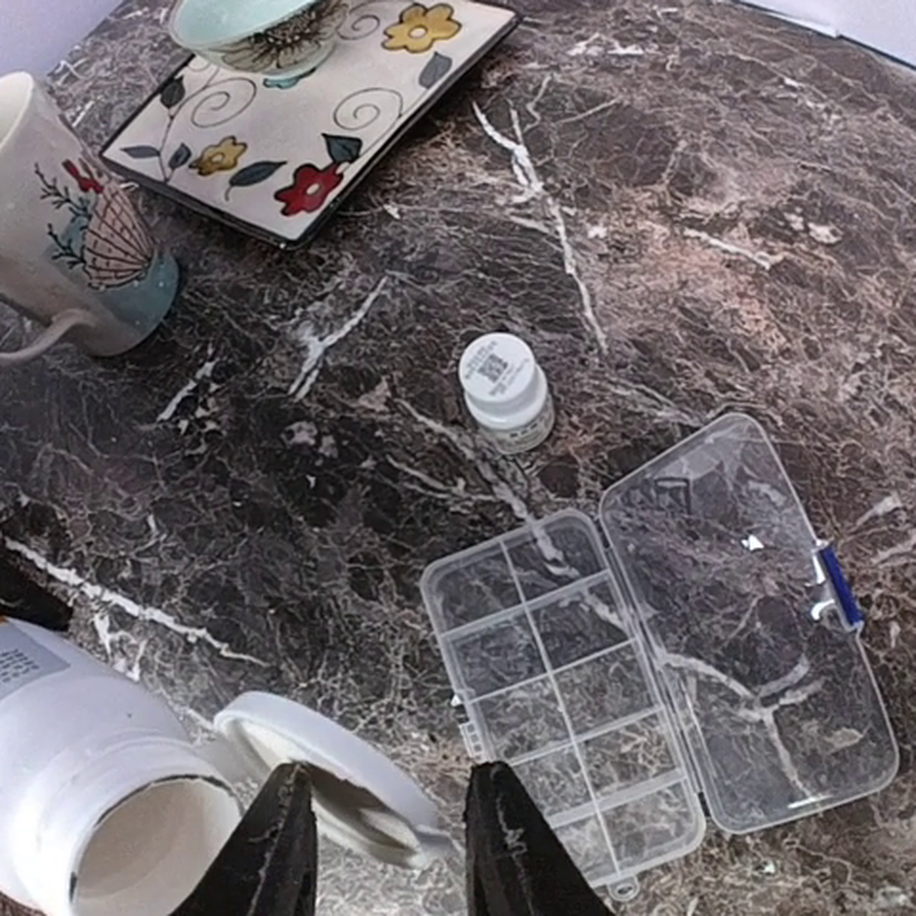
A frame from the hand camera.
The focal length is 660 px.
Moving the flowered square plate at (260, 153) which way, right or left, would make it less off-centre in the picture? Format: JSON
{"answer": "right"}

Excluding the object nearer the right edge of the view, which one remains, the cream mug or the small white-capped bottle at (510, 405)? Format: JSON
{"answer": "the cream mug"}

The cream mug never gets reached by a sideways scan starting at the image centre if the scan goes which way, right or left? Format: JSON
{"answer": "right"}

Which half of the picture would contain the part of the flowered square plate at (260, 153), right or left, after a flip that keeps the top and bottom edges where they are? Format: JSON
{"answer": "right"}

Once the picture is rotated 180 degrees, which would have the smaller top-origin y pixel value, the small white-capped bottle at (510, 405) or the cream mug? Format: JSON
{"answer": "the small white-capped bottle"}

